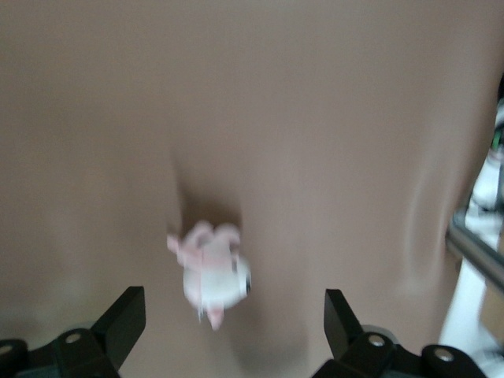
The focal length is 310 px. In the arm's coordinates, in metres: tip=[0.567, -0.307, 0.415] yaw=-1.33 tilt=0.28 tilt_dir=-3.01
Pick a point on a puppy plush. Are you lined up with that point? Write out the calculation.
Puppy plush: pixel (212, 275)
Where the gripper would land: (254, 146)
Gap right in the picture: about -0.068 m
Gap up in the picture: about -0.179 m
Picture right, in the arm's axes = (cos(yaw), sin(yaw)) = (cos(-1.33), sin(-1.33)) = (0.238, -0.971)
Picture up, in the arm's axes = (-sin(yaw), cos(yaw)) = (0.971, 0.238)
Move = gap right * picture right + gap up * picture up = -0.068 * (0.238, -0.971) + (-0.179) * (0.971, 0.238) = (-0.190, 0.023) m
New position = tip + move = (0.567, -0.307) + (-0.190, 0.023) = (0.377, -0.284) m
Distance to move = sqrt((-0.190)^2 + 0.023^2) = 0.191 m
Lined up (within 0.02 m)? 0.191 >= 0.02, so no
